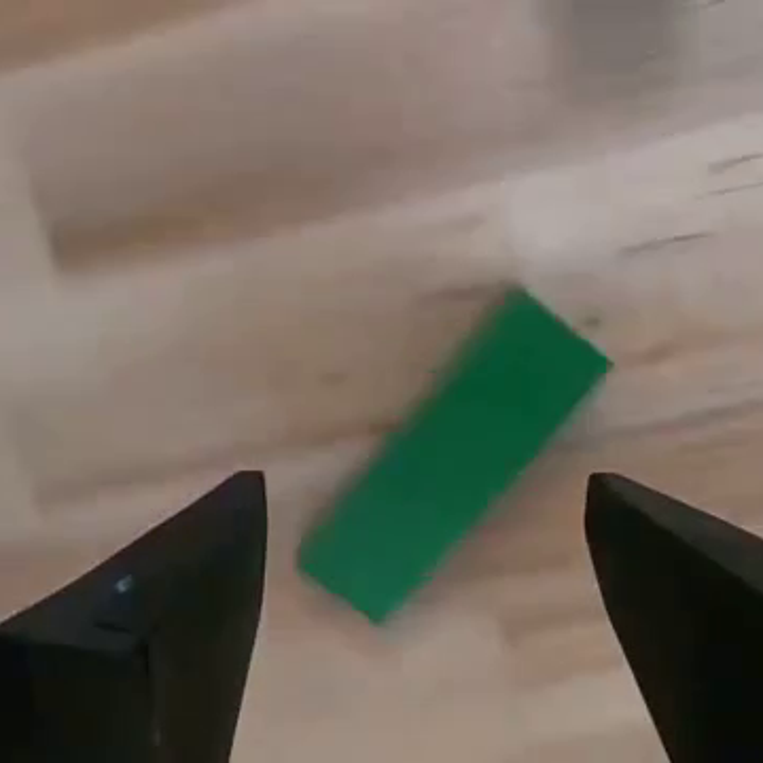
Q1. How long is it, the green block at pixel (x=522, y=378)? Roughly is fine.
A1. 79 mm or so.

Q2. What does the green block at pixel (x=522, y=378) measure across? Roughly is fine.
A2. I'd estimate 26 mm.

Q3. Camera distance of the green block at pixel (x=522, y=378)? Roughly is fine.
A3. The camera is 146 mm from the green block at pixel (x=522, y=378).

